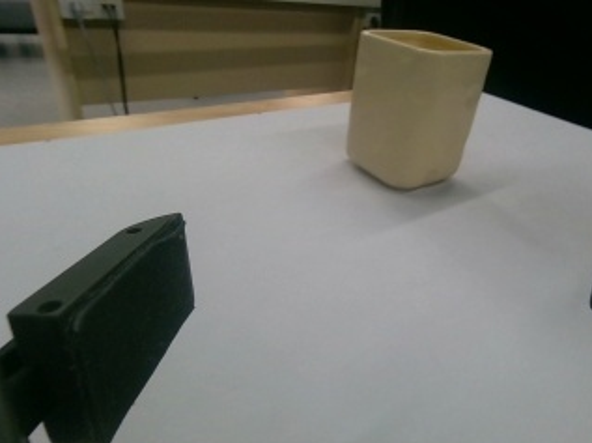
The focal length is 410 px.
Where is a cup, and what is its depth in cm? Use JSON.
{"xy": [422, 70], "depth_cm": 28.2}
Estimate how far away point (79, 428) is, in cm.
6.0
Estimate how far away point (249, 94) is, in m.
1.691
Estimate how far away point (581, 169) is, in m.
0.427
